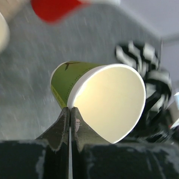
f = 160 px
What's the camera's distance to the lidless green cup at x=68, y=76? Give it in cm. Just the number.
16.8
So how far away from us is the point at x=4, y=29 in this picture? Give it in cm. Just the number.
24.8
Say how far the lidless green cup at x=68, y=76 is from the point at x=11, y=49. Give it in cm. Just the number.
29.4
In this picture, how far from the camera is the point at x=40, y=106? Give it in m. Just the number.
0.441
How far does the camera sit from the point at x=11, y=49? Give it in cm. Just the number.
38.8
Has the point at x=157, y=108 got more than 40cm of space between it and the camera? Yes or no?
Yes.
